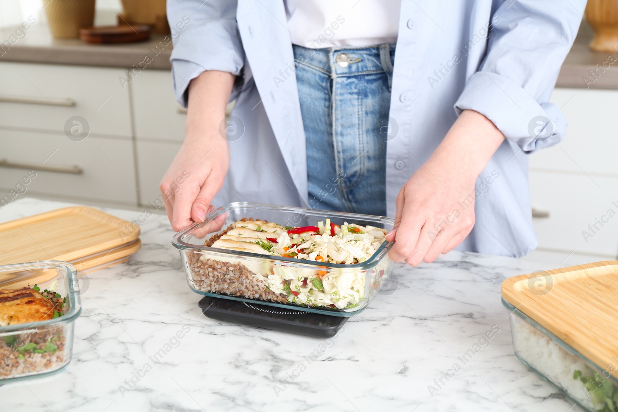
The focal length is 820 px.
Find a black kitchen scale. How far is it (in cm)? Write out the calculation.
Position in the image: (272, 317)
Edge pixels: (199, 304), (340, 328)
Size in pixels = sqrt((340 - 199)^2 + (328 - 304)^2) = 143 px
Actual size: about 13.4 cm
Depth = focal length * actual size / size in pixels = 820 * 13.4 / 143 = 76.8 cm
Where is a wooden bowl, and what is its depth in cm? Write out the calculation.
Position in the image: (116, 34)
Edge pixels: (79, 35), (150, 33)
Size in pixels = sqrt((150 - 79)^2 + (35 - 33)^2) = 71 px
Actual size: about 14.7 cm
Depth = focal length * actual size / size in pixels = 820 * 14.7 / 71 = 169.8 cm
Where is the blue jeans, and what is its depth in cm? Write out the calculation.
Position in the image: (345, 124)
Edge pixels: (343, 47), (349, 211)
Size in pixels = sqrt((349 - 343)^2 + (211 - 47)^2) = 164 px
Actual size: about 20.1 cm
Depth = focal length * actual size / size in pixels = 820 * 20.1 / 164 = 100.5 cm
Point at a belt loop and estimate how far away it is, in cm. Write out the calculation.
Position in the image: (387, 62)
Edge pixels: (384, 44), (391, 89)
Size in pixels = sqrt((391 - 384)^2 + (89 - 44)^2) = 46 px
Actual size: about 5.3 cm
Depth = focal length * actual size / size in pixels = 820 * 5.3 / 46 = 94.5 cm
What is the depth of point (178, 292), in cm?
84.4
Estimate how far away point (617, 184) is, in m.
1.42
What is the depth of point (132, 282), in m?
0.86
